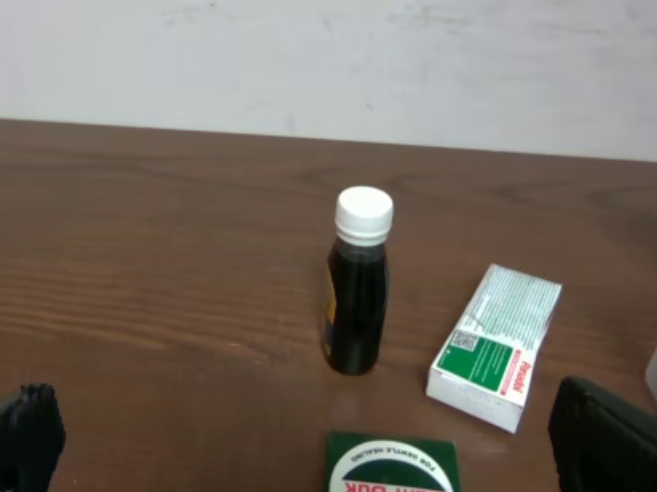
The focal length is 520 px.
**For a two-finger grasp, how wide is the white cap in centimeters? Digits only.**
2.8

**Find the depth of the white cap. (Unit: centimeters) Digits only.**
26.7

